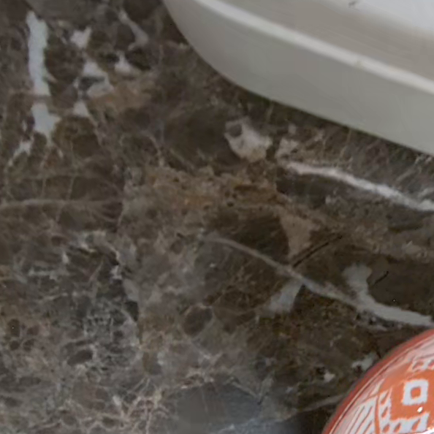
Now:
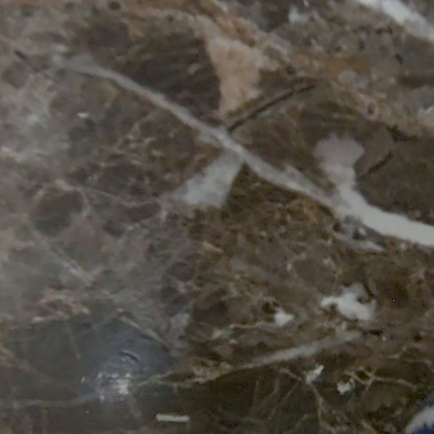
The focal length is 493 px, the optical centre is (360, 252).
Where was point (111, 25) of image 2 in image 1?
[228, 215]
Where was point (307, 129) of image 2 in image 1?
[338, 261]
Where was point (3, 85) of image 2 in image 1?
[170, 252]
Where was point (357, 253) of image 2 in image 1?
[371, 333]
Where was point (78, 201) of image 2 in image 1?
[209, 314]
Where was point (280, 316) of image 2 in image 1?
[327, 375]
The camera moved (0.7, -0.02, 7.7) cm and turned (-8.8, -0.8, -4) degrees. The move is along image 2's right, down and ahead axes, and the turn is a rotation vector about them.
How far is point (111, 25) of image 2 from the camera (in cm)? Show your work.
In image 1: (228, 215)
Lens distortion: small, but non-square pixels can throw off triangulation
Estimated depth ≈ 10.1 cm
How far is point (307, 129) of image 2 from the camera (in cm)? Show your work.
In image 1: (338, 261)
Lens distortion: small, but non-square pixels can throw off triangulation
Estimated depth ≈ 11.1 cm
